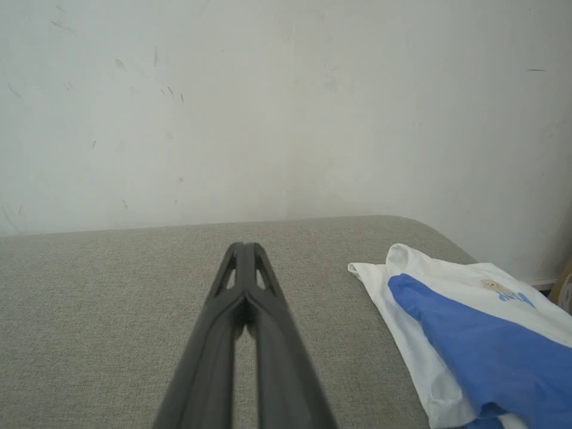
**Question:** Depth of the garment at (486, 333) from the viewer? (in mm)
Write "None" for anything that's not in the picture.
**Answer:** 235 mm

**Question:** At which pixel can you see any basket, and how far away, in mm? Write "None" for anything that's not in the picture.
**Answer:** None

